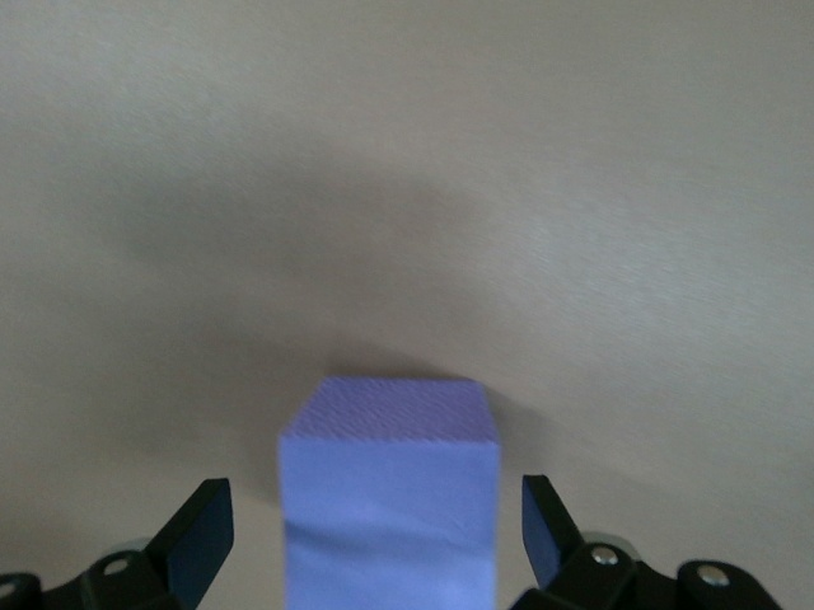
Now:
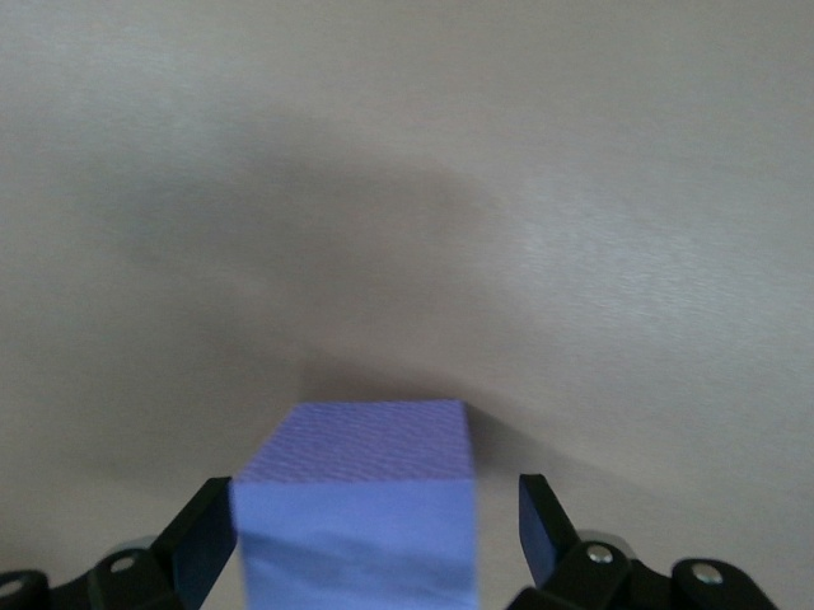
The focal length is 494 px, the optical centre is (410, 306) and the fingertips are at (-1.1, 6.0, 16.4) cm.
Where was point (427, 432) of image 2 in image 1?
[453, 406]
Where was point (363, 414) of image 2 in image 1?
[389, 389]
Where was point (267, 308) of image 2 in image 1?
[284, 298]
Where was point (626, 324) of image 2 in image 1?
[625, 310]
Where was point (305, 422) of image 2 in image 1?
[337, 392]
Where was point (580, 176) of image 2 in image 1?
[582, 172]
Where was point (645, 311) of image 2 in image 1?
[642, 299]
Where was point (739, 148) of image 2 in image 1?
[729, 149]
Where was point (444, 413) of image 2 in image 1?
[465, 391]
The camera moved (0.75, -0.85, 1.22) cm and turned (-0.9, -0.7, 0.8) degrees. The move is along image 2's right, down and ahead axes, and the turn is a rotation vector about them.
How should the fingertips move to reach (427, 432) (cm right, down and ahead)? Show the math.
In image 1: (453, 406)
Lens distortion: small
Corrected for the turn = (453, 406) rotated by (0.9, 0.7, -0.8) degrees = (460, 397)
Parallax in y = 397 - 432 = -35 px
Pixels from centre = 397 - 306 = 91 px
Depth = (focal length * move down - pixels from centre * move ahead) / parallax = (494 * (-0.85) - 91 * 1.22) / (-35) = (-419.9 - 111.02) / (-35) = -530.92 / (-35) = 15.2 cm
Right of the camera = (x - centre x) * depth / focal length = (427 - 410) * 15.2 / 494 = 0.5 cm
Down from the camera = (y - centre y) * depth / focal length = (432 - 306) * 15.2 / 494 = 3.9 cm
From the fingertips = (right, down, depth) - fingertips = (0.5, 3.9, 15.2) - (-1.1, 6.0, 16.4) = (1.6, -2.1, -1.2) cm
Would the fingertips close on that exact spot? no
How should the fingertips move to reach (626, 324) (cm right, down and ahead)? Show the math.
In image 1: (625, 310)
Lens distortion: small
Corrected for the turn = (625, 310) rotated by (0.9, 0.7, -0.8) degrees = (632, 299)
Parallax in y = 299 - 324 = -25 px
Pixels from centre = 299 - 306 = -7 px
Depth = (focal length * move down - pixels from centre * move ahead) / parallax = (494 * (-0.85) - (-7) * 1.22) / (-25) = (-419.9 - (-8.54)) / (-25) = -411.36 / (-25) = 16.5 cm
Right of the camera = (x - centre x) * depth / focal length = (626 - 410) * 16.5 / 494 = 7.2 cm
Down from the camera = (y - centre y) * depth / focal length = (324 - 306) * 16.5 / 494 = 0.6 cm
From the fingertips = (right, down, depth) - fingertips = (7.2, 0.6, 16.5) - (-1.1, 6.0, 16.4) = (8.3, -5.4, 0.1) cm
Would the fingertips close on that exact spot? no
